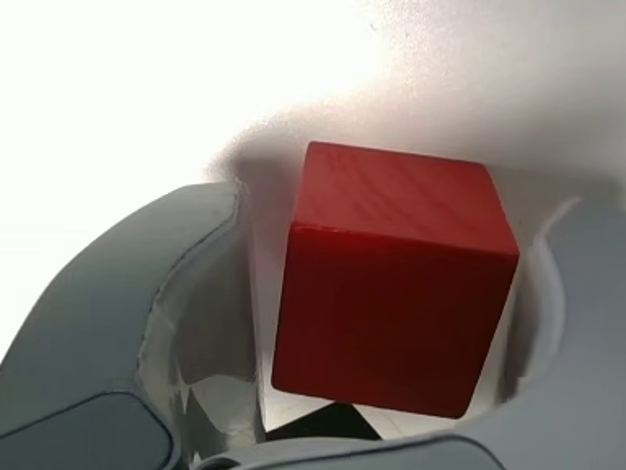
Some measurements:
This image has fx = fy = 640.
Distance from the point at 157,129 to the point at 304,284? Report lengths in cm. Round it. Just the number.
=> 6
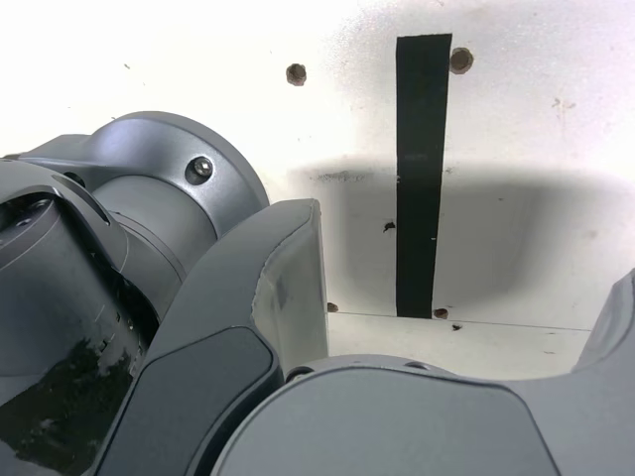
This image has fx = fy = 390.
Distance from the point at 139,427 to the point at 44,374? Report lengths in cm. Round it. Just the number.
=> 8
